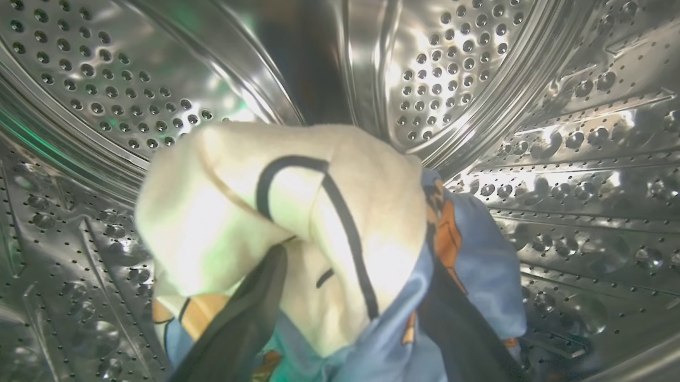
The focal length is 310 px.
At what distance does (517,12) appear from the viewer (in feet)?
0.768

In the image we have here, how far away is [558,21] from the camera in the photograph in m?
0.222

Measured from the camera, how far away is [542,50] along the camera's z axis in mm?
235

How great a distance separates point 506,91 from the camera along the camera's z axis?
0.259 m

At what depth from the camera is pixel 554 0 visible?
219 mm

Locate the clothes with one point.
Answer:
(369,367)

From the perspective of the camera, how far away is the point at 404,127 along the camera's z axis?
283 millimetres

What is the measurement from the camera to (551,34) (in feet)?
0.748
